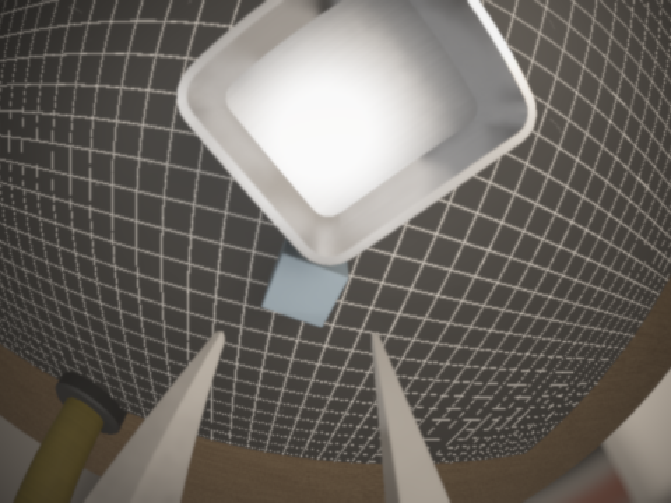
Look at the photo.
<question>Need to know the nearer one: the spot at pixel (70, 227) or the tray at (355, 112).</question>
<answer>the tray at (355, 112)</answer>
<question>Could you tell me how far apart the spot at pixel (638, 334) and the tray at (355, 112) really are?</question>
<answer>about 2.728m</answer>
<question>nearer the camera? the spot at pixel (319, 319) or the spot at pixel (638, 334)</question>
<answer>the spot at pixel (319, 319)</answer>
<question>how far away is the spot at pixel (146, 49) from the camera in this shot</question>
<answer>about 0.116m</answer>
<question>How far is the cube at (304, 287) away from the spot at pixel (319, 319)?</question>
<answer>about 0.020m</answer>
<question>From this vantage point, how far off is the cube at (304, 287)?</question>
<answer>about 0.143m</answer>
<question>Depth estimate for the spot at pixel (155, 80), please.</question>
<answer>about 0.125m</answer>
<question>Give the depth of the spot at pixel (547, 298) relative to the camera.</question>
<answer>about 0.194m</answer>
